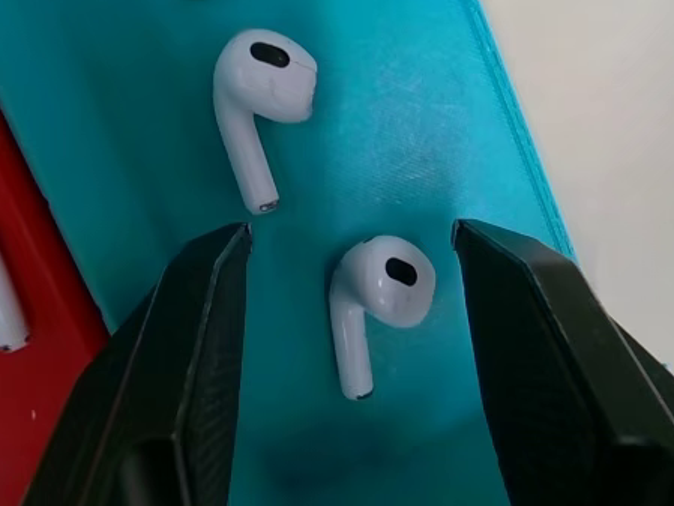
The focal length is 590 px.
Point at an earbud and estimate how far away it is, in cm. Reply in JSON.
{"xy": [377, 299], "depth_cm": 10.1}
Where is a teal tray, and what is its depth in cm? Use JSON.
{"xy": [340, 2], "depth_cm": 10.8}
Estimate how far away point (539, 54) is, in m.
0.116
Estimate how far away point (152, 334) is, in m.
0.067
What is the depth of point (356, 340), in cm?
10.8
